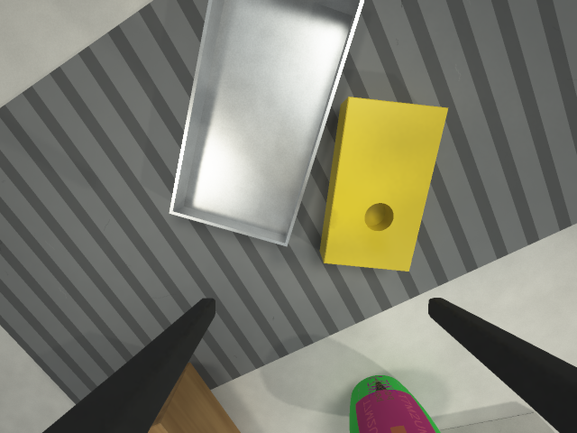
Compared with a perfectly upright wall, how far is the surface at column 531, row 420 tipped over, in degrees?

approx. 0°

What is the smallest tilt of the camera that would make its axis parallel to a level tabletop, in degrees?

approx. 76°

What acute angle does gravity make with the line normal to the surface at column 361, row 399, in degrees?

approx. 76°

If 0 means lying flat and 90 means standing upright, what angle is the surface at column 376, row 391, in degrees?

approx. 76°

